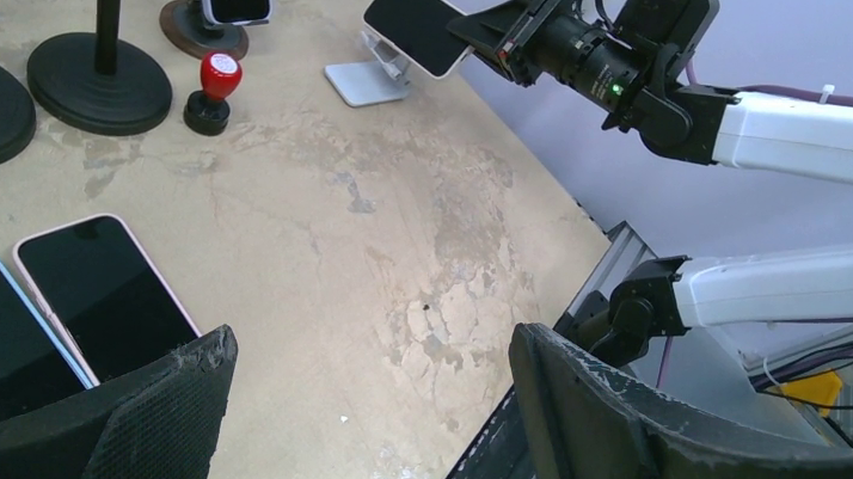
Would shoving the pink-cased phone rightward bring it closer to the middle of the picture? Yes
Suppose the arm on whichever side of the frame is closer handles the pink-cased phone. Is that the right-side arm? No
